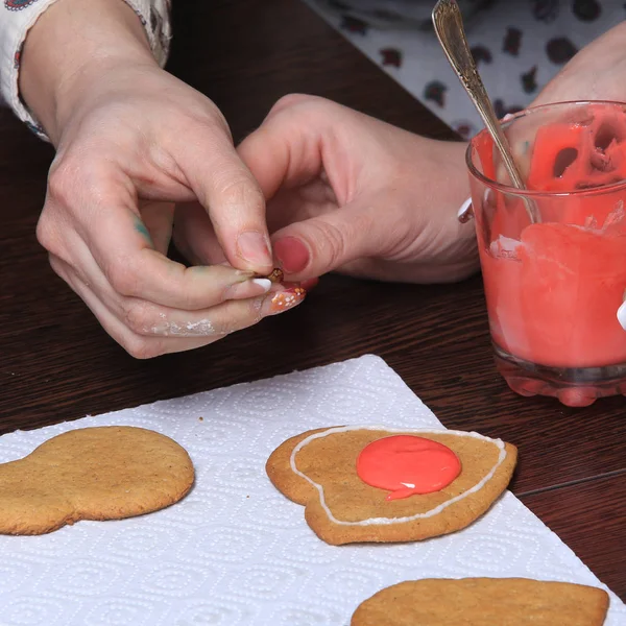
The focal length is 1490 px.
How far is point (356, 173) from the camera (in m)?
0.750
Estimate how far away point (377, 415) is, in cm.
65.1
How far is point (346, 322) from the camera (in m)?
0.729
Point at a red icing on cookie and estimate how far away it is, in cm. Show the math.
Position in the image: (407, 465)
Endpoints: (357, 464), (460, 466)
Apparent size = sqrt((460 - 357)^2 + (466 - 464)^2) = 103 px
Actual size ≈ 4.2 cm
Depth = focal length * actual size / apparent size = 1490 * 4.2 / 103 = 60.8 cm
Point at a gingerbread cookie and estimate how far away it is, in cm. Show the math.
Position in the image: (484, 603)
Endpoints: (359, 605), (607, 601)
Apparent size = sqrt((607 - 359)^2 + (605 - 601)^2) = 248 px
Actual size ≈ 9.0 cm
Depth = focal length * actual size / apparent size = 1490 * 9.0 / 248 = 54.1 cm
